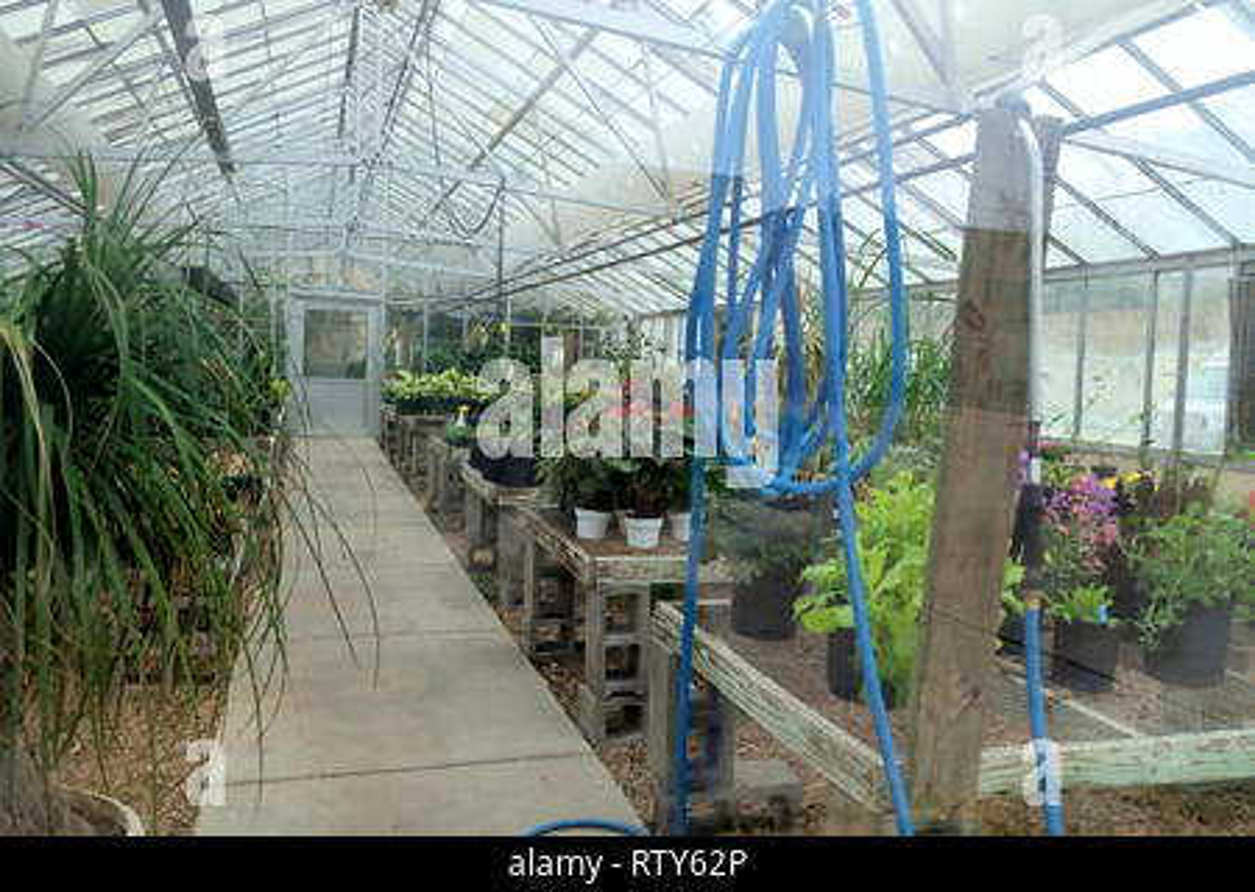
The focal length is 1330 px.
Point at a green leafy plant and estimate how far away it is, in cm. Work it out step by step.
Position in the image: (882, 578)
Edges: (882, 675), (913, 475)
Size in the image = √((913 − 882)² + (675 − 475)²) = 202 px
Real size ≈ 46.5 cm
Distance from the camera = focal length × real size ÷ size in the image = 1330 × 46.5 ÷ 202 = 306.2 cm
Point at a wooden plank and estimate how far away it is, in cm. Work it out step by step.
Position in the image: (974, 478)
Edges: (941, 829), (1013, 121)
Size in the image = √((1013 − 941)² + (829 − 121)²) = 712 px
Real size ≈ 142.6 cm
Distance from the camera = focal length × real size ÷ size in the image = 1330 × 142.6 ÷ 712 = 266.4 cm
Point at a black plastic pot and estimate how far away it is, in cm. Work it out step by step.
Position in the image: (1195, 648)
Edges: (1164, 681), (1231, 603)
Size in the image = √((1231 − 1164)² + (681 − 603)²) = 103 px
Real size ≈ 24.9 cm
Distance from the camera = focal length × real size ÷ size in the image = 1330 × 24.9 ÷ 103 = 321.5 cm
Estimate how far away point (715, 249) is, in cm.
345.6
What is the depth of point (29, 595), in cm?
253.5
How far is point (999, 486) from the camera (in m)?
2.629
